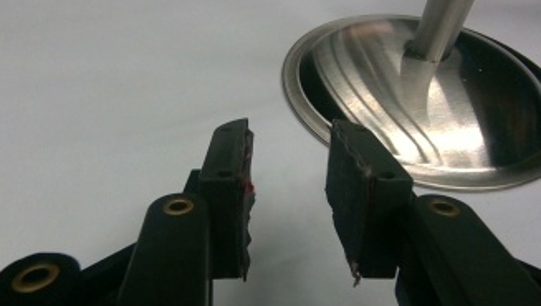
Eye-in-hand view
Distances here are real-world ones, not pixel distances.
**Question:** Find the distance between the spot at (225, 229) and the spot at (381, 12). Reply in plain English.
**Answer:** The Euclidean distance from the spot at (225, 229) to the spot at (381, 12) measures 23.6 cm.

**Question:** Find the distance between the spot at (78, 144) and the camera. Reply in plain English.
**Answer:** The spot at (78, 144) appears at a camera distance of 16.3 cm.

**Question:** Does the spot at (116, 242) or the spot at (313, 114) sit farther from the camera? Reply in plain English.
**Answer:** Of the spot at (116, 242) and the spot at (313, 114), the camera is farther from the spot at (313, 114).

